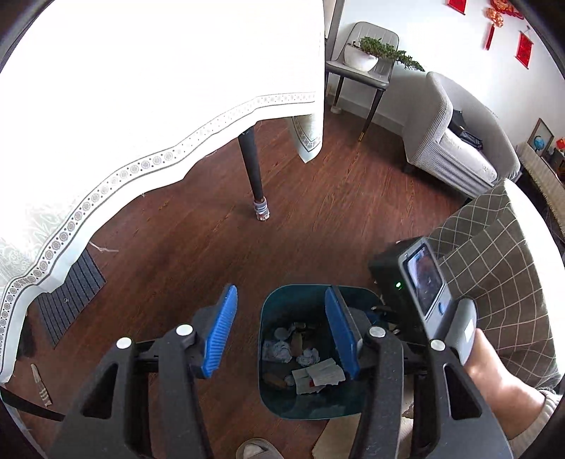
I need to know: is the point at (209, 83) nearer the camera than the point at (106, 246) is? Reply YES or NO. YES
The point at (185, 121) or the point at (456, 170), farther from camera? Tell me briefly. The point at (456, 170) is deeper.
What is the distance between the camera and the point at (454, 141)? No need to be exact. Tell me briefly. Maybe 78 cm.
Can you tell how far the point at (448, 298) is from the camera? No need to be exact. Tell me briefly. The camera is 15 cm from the point at (448, 298).
